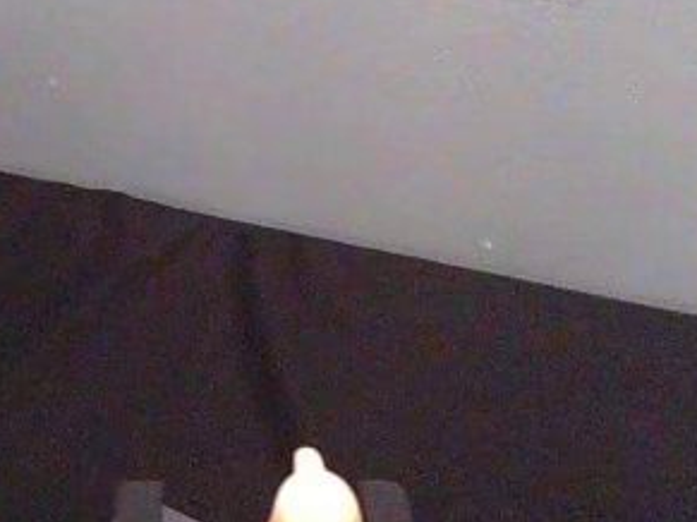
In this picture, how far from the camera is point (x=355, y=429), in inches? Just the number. 15.8
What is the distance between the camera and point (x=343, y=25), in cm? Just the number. 45.3
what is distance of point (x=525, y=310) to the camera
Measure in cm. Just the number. 45.5
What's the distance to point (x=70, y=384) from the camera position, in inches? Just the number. 17.6
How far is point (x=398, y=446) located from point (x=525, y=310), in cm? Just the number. 10.3
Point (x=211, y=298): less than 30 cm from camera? no
